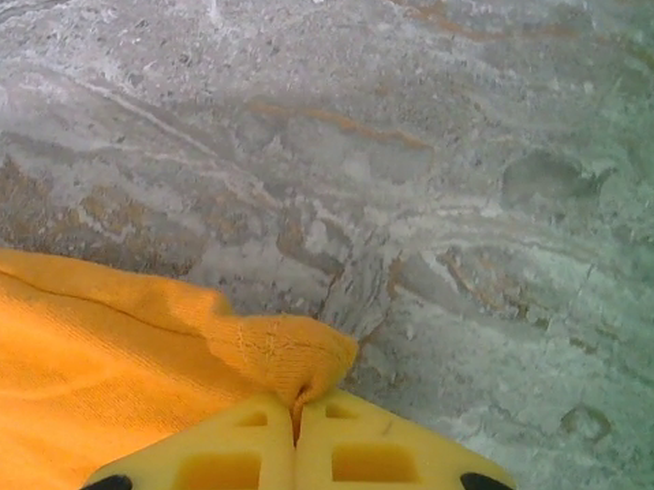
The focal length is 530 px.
Tell me how far into the scene point (419, 111) sits, measured from the camera.
(A) 7.3 inches
(B) 12.3 inches
(C) 20.8 inches
Answer:
A
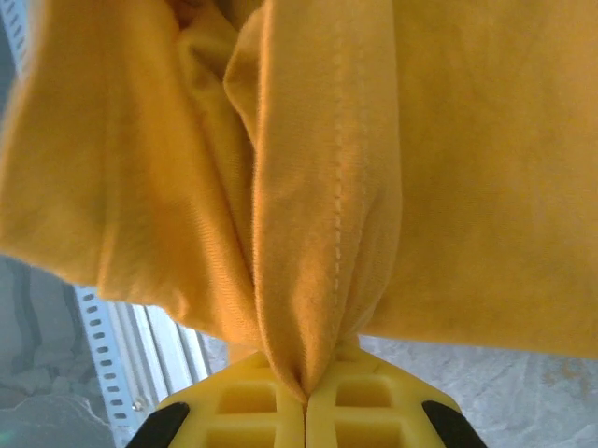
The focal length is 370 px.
Tell me how far into the scene point (399, 270) sits, measured from the camera.
(A) 2.7 inches
(B) 8.0 inches
(C) 5.6 inches
(D) 3.9 inches
Answer:
C
